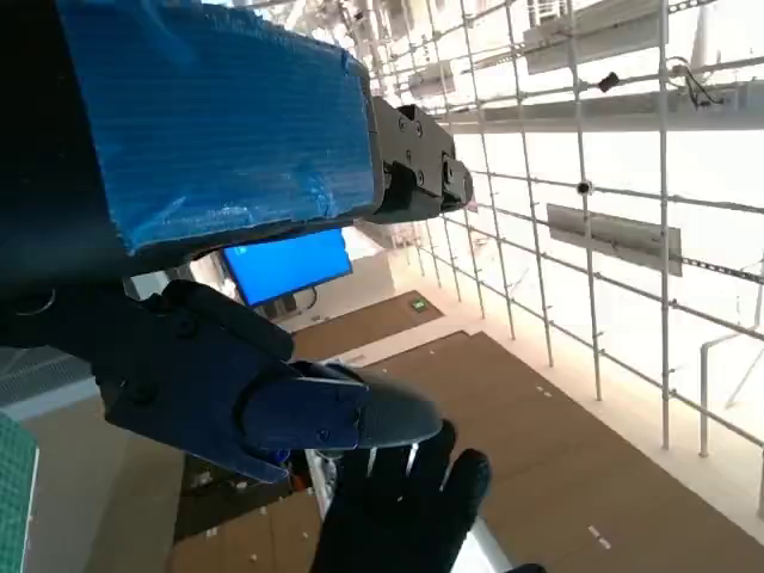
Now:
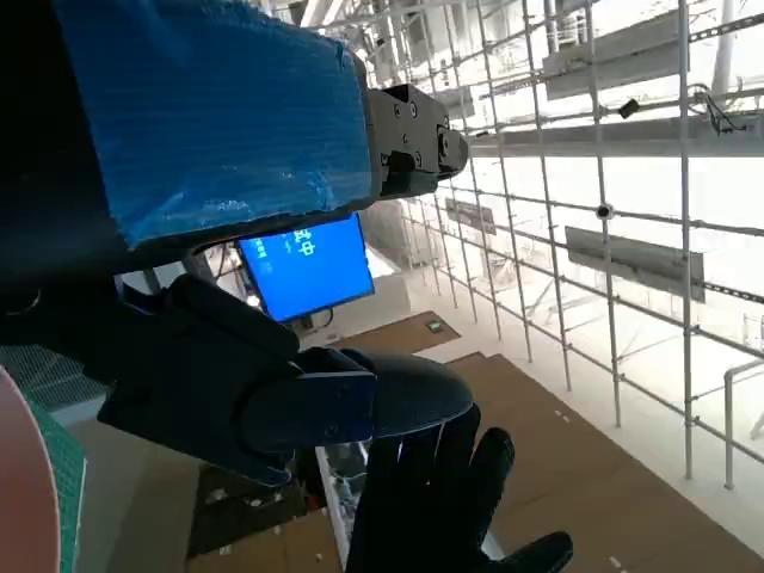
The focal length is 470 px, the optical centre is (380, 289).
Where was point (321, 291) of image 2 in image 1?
[297, 272]
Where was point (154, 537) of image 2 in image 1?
[138, 522]
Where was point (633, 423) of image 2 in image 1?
[612, 396]
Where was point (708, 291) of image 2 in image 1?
[685, 266]
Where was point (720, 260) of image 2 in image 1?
[696, 235]
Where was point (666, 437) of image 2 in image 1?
[644, 410]
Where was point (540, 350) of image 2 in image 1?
[522, 327]
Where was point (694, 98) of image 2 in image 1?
[672, 71]
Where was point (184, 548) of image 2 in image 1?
[171, 532]
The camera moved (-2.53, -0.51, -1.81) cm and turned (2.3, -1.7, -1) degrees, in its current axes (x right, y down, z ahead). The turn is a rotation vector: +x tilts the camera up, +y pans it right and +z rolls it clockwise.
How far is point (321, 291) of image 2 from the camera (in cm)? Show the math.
Same point in image 1: (297, 272)
Lens distortion: small
Without the rotation = (297, 272) rotated by (-2.3, 1.7, 1) degrees = (312, 290)
Disparity in x = 312 - 321 = -9 px, too small to triangulate
Estimated depth ≈ 142.9 cm
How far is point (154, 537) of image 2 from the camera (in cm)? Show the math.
Same point in image 1: (138, 522)
Lens distortion: small
Without the rotation = (138, 522) rotated by (-2.3, 1.7, 1) degrees = (146, 538)
Disparity in x = 146 - 154 = -8 px, too small to triangulate
Estimated depth ≈ 218.5 cm
